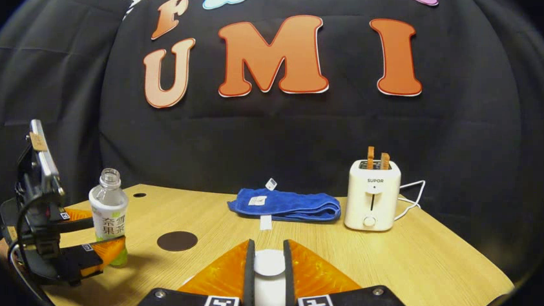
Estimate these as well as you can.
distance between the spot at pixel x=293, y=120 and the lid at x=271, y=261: 53.5 cm
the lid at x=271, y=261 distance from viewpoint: 12.1 cm
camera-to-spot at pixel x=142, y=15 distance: 74.9 cm
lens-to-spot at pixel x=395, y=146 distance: 54.1 cm
